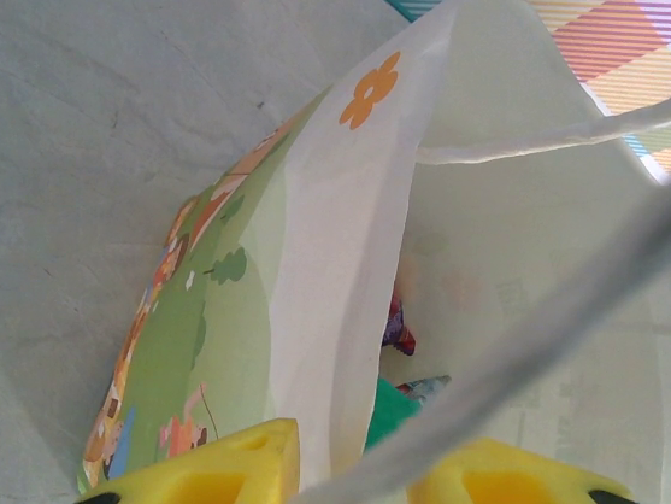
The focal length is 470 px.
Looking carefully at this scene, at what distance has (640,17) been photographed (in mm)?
468

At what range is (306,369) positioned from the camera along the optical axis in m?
0.108

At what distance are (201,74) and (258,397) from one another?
12.08 inches

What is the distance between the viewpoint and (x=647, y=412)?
196 mm

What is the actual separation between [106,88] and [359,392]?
0.309m

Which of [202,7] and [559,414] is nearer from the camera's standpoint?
[559,414]

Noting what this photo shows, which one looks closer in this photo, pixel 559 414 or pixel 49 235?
pixel 559 414

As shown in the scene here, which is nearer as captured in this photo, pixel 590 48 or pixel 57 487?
pixel 57 487

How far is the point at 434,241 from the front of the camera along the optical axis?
0.279 m

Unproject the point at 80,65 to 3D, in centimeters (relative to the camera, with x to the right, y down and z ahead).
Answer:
(-16.7, -12.2, 31.4)

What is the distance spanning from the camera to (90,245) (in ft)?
0.987

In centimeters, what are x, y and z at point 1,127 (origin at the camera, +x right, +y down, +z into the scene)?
(-19.7, -7.4, 28.4)

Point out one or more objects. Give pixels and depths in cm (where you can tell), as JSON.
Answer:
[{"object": "cord handle", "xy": [548, 323]}, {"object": "purple packet", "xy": [398, 329], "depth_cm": 30.0}]

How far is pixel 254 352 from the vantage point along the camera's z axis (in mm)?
131

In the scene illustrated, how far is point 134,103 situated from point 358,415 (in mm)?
308

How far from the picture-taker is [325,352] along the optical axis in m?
0.103

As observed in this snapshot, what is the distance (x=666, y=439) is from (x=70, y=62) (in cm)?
38.8

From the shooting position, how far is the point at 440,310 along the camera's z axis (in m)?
0.285
